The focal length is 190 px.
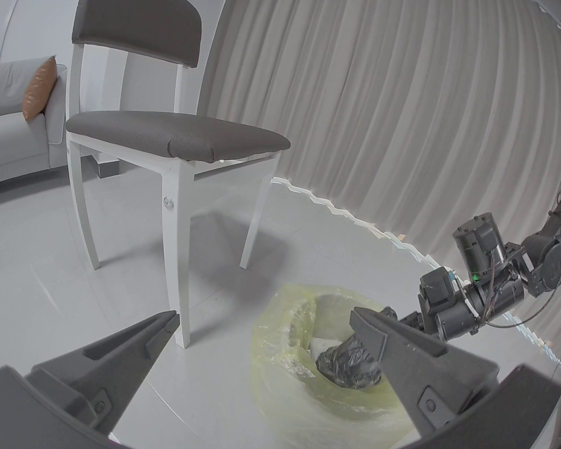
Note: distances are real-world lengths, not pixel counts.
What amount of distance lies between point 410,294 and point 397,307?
19.2 cm

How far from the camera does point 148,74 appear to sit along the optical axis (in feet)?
3.821

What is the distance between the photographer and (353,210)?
143.1cm

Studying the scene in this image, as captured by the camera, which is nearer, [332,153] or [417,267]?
[417,267]

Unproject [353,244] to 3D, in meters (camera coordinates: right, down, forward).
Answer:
(0.432, 0.120, 1.082)

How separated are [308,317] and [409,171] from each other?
1319 millimetres

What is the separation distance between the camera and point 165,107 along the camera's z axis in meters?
1.494

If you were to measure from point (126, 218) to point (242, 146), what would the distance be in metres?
0.725

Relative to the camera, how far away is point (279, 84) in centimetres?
138.6

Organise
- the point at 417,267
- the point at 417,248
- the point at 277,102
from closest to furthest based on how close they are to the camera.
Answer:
the point at 417,267, the point at 417,248, the point at 277,102

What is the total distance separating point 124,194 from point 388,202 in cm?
168.6

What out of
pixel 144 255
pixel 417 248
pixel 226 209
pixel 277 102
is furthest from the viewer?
pixel 277 102

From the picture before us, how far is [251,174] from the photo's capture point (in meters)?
0.356

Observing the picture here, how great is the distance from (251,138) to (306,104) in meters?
1.432

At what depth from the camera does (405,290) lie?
0.836 metres

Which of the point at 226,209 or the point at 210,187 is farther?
the point at 226,209

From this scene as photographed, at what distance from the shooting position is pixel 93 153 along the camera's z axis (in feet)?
2.648

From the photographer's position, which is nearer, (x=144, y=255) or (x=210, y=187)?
(x=210, y=187)

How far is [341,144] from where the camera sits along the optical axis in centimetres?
133.4

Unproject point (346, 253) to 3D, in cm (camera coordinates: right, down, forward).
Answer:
(34.8, 15.4, 96.5)

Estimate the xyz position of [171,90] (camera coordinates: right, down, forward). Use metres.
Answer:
(-1.072, -1.369, 1.438)

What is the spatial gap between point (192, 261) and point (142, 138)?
51.2cm

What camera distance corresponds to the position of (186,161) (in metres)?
0.166
